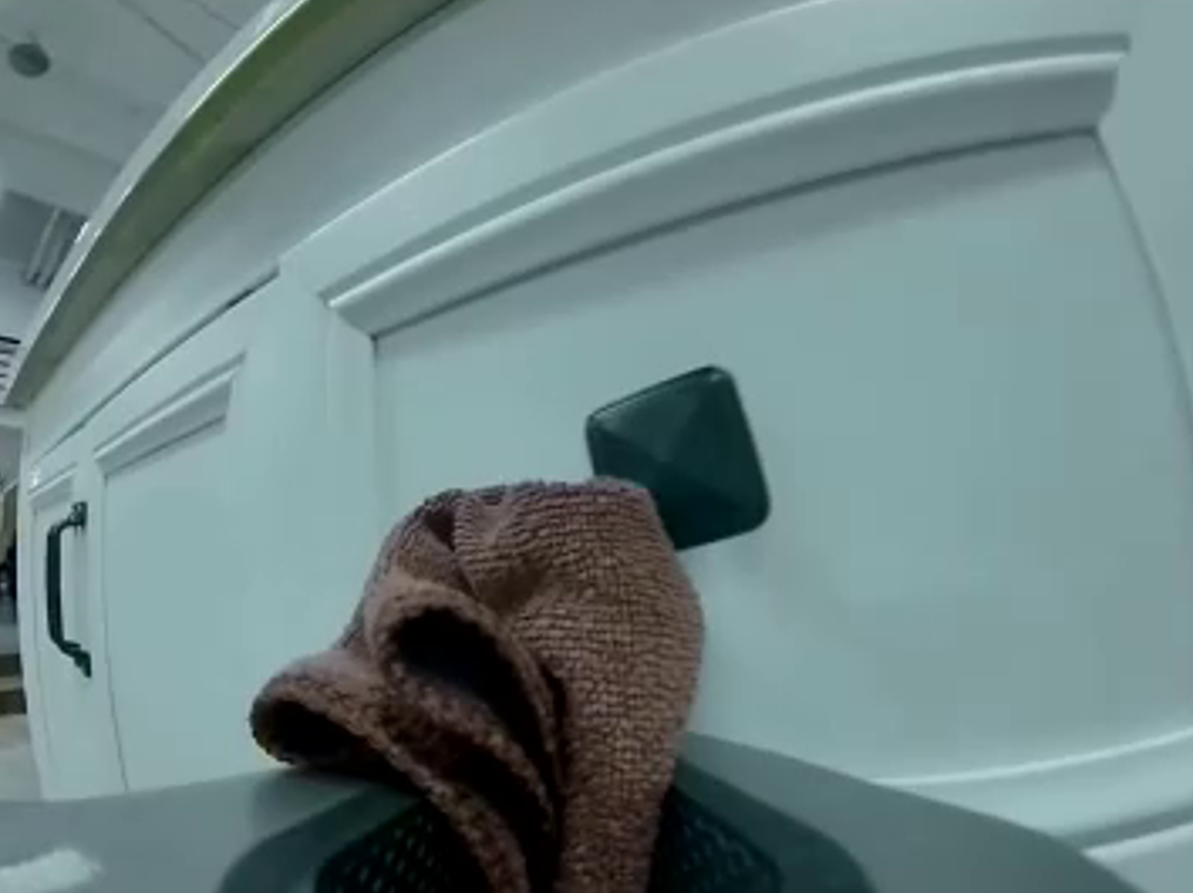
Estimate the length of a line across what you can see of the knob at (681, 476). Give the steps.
Real size ≈ 3.0 cm
Edge pixels: (651, 385), (704, 544)
Apparent size = √((704 − 651)² + (544 − 385)²) = 168 px
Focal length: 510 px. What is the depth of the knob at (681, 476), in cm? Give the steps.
Depth = focal length × real size / apparent size = 510 × 3.0 / 168 = 9.1 cm
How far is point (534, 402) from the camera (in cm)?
12.5
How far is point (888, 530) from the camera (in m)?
0.088
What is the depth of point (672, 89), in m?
0.104
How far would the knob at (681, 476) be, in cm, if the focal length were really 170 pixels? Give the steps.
Depth = focal length × real size / apparent size = 170 × 3.0 / 168 = 3.0 cm
